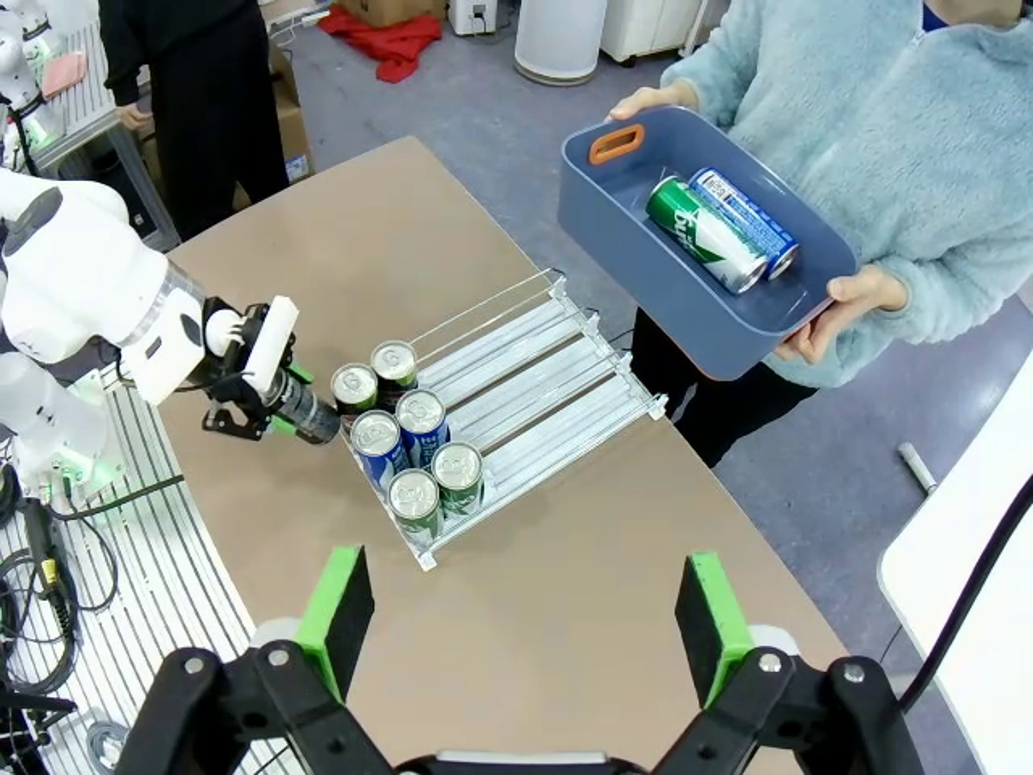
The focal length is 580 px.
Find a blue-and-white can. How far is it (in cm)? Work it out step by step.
Location: (422, 410)
Endpoints: (402, 434), (446, 422)
Span in the image = √((446 - 402)² + (434 - 422)²) = 46 px
Physical span ≈ 4.7 cm
Depth = focal length · physical span / span in the image = 580 · 4.7 / 46 = 59.3 cm
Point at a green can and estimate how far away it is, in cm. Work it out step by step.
Location: (457, 467)
Endpoints: (434, 479), (483, 479)
Span in the image = 483 - 434 = 49 px
Physical span ≈ 4.8 cm
Depth = focal length · physical span / span in the image = 580 · 4.8 / 49 = 56.8 cm
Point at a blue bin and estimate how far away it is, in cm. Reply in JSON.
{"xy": [615, 160], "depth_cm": 61.9}
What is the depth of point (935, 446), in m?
1.805
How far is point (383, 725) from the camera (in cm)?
58.6
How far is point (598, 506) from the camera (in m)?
0.715
